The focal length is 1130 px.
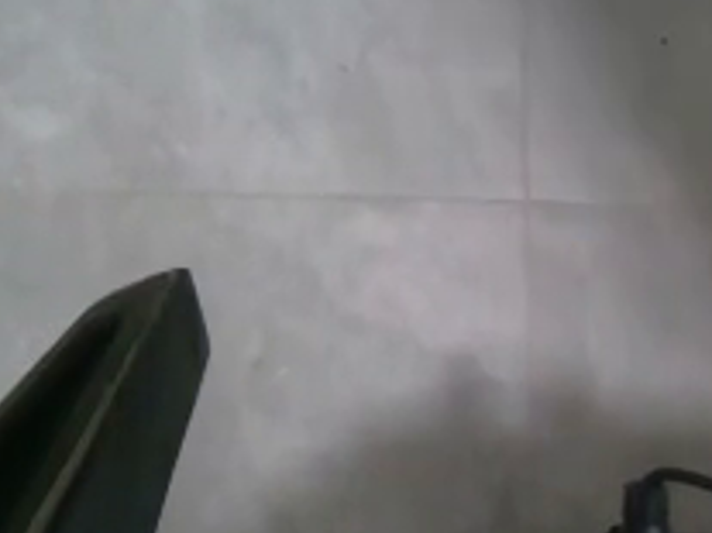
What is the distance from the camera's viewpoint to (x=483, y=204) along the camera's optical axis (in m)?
0.827

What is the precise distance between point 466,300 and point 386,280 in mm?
58

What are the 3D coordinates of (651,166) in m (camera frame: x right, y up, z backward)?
(0.224, 0.077, -0.838)

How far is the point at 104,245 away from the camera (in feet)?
2.657

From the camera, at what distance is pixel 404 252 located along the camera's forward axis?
0.817 meters

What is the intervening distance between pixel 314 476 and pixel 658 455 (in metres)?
0.246

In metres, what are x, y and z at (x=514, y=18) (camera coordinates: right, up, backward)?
(0.120, 0.186, -0.855)

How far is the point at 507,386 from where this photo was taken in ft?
2.627

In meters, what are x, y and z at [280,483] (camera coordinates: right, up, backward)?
(-0.050, -0.149, -0.783)

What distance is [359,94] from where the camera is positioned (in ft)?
2.749

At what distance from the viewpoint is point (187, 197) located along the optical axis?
818 mm

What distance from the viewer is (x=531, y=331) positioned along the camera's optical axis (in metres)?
0.809

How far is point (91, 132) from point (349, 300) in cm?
21.0

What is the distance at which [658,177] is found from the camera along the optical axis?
837 mm

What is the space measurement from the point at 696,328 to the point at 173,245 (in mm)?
380

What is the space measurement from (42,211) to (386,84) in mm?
254

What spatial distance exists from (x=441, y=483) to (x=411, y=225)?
7.33 inches

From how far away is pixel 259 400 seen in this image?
793 millimetres
